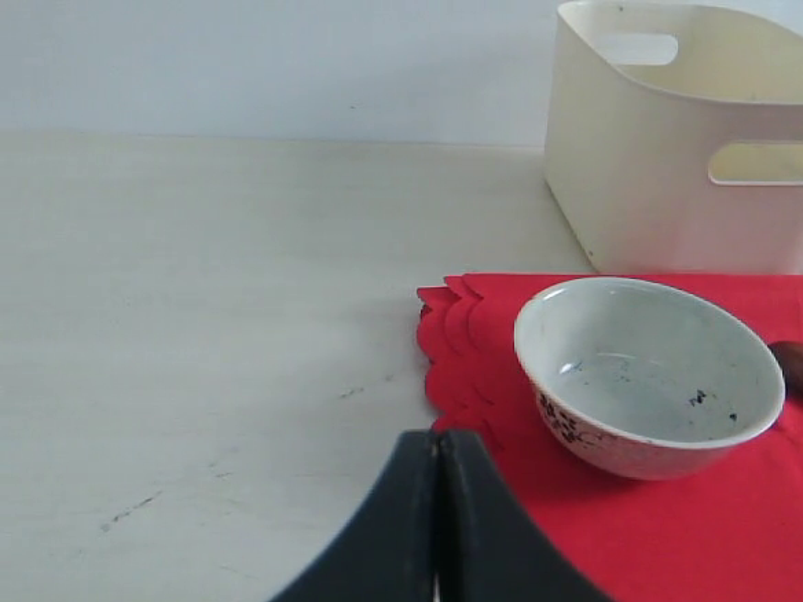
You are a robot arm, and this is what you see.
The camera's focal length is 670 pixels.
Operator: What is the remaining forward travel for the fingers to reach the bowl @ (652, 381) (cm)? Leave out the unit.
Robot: 21.5
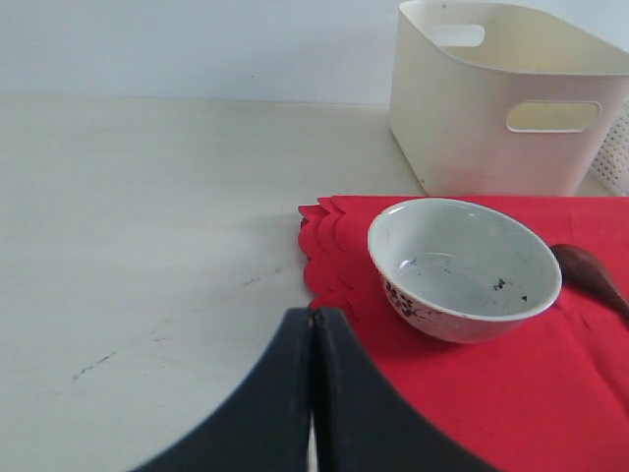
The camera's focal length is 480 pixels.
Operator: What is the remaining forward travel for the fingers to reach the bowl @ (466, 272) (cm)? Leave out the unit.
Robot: 21.5
